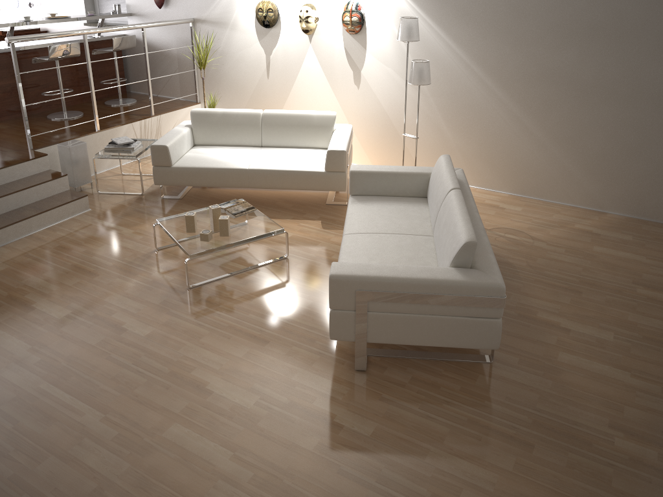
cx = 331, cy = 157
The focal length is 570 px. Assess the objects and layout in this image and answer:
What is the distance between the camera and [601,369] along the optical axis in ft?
10.1

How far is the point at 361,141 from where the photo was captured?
20.2 feet

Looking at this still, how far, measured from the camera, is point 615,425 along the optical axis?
2708mm

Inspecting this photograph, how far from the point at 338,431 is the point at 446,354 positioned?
0.82m

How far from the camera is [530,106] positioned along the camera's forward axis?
515 centimetres

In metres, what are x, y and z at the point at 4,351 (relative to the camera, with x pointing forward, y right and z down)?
(3.24, -1.87, 1.11)

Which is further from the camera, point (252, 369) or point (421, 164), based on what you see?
point (421, 164)

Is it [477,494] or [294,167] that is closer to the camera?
[477,494]

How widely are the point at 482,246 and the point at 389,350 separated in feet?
2.60

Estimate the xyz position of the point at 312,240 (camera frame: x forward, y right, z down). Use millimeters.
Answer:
(4554, -153, 664)

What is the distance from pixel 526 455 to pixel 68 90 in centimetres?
646

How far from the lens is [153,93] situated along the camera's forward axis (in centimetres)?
763

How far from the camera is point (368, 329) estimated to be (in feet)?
9.79

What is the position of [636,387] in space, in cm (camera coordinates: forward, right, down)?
(295, 159, 120)

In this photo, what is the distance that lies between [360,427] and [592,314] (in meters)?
1.77

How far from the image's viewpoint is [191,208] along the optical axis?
17.0ft

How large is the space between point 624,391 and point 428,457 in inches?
45.4

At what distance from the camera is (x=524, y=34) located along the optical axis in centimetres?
500

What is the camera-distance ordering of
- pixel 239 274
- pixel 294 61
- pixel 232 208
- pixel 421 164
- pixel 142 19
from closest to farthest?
1. pixel 239 274
2. pixel 232 208
3. pixel 421 164
4. pixel 294 61
5. pixel 142 19

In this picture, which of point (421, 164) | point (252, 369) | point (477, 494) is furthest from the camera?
point (421, 164)

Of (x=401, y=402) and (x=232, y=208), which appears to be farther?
(x=232, y=208)

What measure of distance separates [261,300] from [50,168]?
3.05 meters

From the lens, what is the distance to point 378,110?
5.96 meters
